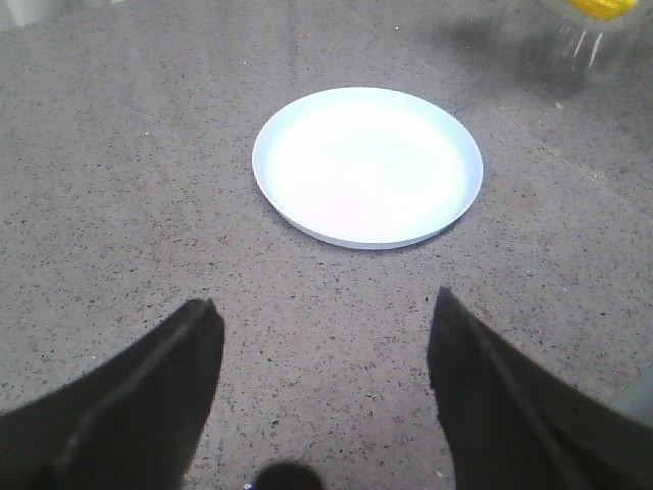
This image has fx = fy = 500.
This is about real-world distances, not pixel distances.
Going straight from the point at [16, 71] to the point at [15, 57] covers 30mm.
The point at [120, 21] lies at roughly 570mm from the camera.
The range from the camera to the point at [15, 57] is 521mm.
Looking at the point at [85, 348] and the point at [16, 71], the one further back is the point at [16, 71].
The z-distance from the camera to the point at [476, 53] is 532mm.
